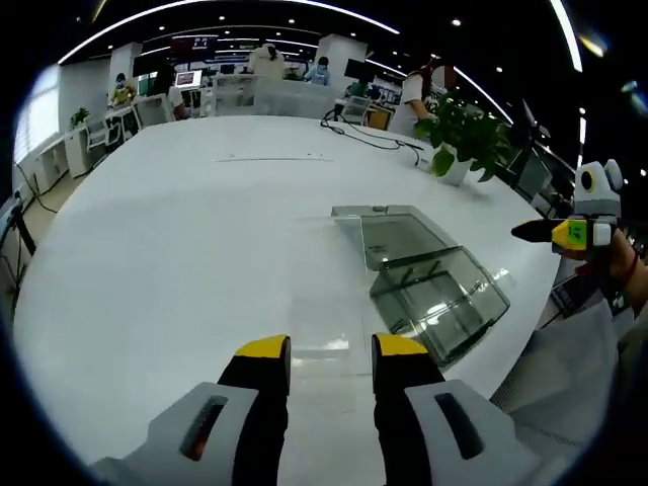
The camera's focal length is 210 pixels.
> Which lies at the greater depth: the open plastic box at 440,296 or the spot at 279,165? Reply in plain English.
The spot at 279,165 is further.
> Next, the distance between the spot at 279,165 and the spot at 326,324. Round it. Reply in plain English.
I get 14 inches.
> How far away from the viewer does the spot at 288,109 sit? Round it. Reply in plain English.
Close to 36 inches.
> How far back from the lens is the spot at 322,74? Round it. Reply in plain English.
It's roughly 116 inches from the lens.
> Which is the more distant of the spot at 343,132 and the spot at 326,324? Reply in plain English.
The more distant is the spot at 343,132.
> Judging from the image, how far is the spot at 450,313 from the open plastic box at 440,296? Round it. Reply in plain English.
The distance is about 1 inch.
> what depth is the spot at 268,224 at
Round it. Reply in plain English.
It's roughly 11 inches from the lens.
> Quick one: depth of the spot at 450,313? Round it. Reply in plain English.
About 9 inches.
